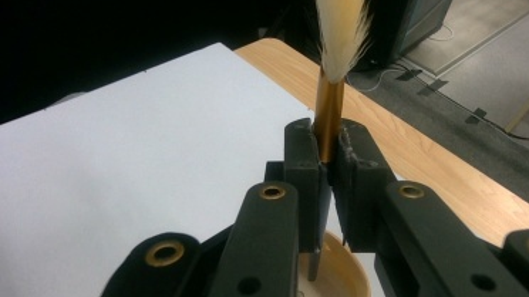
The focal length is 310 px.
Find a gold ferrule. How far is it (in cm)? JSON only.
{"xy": [329, 97], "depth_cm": 9.4}
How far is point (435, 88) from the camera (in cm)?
162.6
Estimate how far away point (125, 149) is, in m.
0.342
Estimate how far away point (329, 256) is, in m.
0.221
